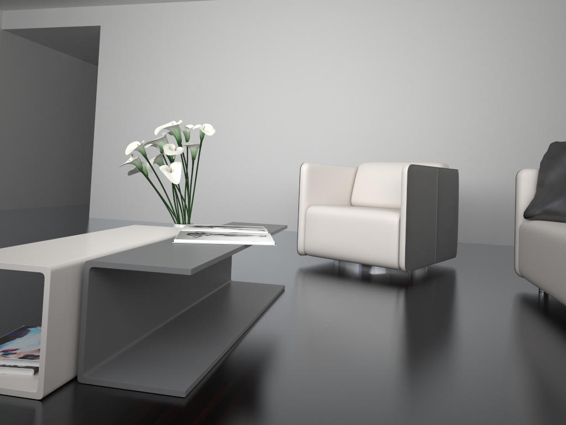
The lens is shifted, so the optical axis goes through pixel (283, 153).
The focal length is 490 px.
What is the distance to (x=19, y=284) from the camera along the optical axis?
90.6 inches

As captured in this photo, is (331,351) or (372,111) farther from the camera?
(372,111)

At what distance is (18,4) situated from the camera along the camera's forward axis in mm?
5856

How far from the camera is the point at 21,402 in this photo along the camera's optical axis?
1147 mm

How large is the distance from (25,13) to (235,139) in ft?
10.4

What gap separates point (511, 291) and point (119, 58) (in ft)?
15.6

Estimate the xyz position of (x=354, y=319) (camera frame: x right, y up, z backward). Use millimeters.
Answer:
(285, -659, -1939)

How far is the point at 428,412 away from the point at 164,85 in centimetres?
487

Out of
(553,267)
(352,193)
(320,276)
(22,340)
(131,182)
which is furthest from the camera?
(131,182)

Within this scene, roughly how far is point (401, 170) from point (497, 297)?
1.21 m

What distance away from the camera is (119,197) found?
5575 millimetres

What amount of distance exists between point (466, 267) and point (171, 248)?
2.42 m

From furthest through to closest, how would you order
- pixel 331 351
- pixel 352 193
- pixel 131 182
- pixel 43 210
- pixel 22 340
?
pixel 43 210
pixel 131 182
pixel 352 193
pixel 331 351
pixel 22 340

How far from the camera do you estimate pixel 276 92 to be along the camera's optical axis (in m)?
5.21

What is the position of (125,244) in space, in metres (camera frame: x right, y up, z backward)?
(-0.51, -0.29, -1.58)

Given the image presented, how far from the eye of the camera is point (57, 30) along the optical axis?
6.05m

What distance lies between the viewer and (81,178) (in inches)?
303

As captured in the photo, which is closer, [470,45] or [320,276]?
[320,276]

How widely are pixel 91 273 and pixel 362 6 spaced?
4395 mm

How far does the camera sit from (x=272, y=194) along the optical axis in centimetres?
515

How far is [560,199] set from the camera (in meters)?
2.49

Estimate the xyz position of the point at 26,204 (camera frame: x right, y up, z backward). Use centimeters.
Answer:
(-347, -68, -658)

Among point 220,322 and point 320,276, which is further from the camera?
point 320,276
